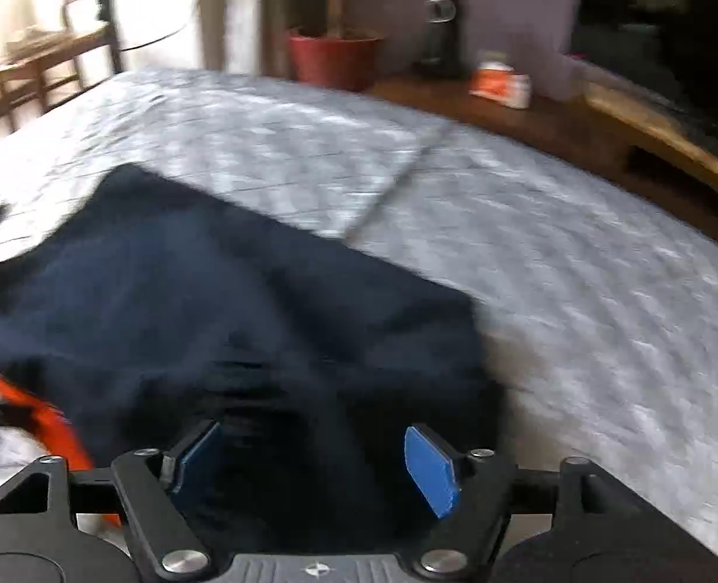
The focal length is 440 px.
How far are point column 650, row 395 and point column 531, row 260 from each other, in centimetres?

15.7

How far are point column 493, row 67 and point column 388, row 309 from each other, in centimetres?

101.1

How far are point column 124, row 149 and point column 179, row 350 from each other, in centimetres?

36.4

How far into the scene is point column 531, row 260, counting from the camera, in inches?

14.5

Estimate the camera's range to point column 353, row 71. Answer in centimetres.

105.8

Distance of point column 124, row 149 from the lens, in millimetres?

486

